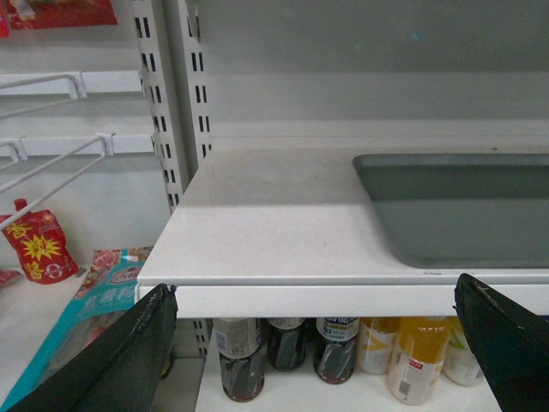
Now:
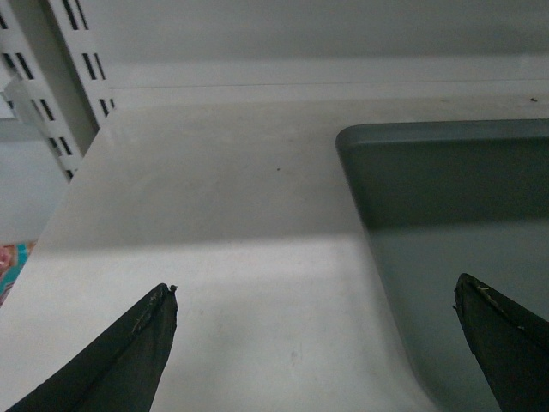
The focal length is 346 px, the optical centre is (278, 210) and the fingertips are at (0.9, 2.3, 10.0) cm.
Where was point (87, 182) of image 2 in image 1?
[201, 181]
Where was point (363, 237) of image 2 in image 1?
[368, 204]
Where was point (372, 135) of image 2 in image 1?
[377, 160]
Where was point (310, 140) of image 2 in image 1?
[337, 165]
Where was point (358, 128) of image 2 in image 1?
[367, 156]
